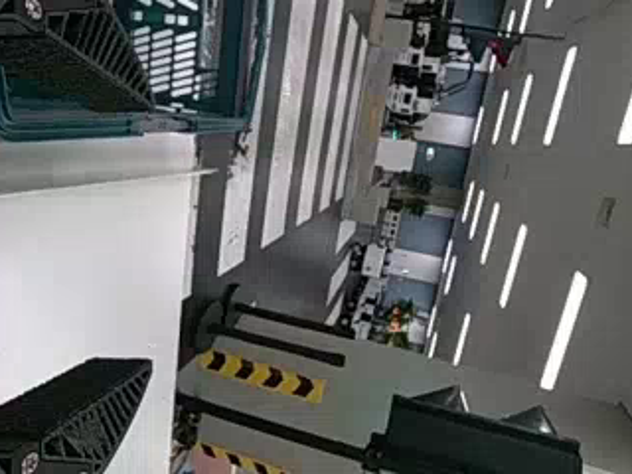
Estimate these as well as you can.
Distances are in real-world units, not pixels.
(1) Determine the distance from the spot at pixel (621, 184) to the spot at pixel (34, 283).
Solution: 4.21 m
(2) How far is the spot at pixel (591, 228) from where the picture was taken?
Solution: 3.91 m
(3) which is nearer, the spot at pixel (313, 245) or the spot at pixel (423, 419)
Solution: the spot at pixel (423, 419)
